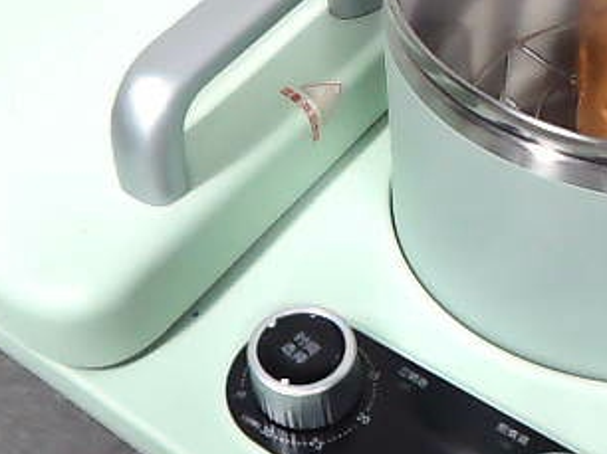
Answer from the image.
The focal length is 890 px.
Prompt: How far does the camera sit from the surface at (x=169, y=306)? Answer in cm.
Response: Approx. 28.7 cm.

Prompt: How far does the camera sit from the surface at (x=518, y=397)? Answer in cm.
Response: Approx. 26.7 cm.

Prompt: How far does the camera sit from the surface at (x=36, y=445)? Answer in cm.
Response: Approx. 33.3 cm.

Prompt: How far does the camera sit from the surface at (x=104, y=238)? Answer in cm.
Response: Approx. 28.1 cm.

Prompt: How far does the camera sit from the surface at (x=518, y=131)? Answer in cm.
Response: Approx. 21.8 cm.

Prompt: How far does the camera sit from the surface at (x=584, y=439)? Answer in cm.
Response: Approx. 25.5 cm.

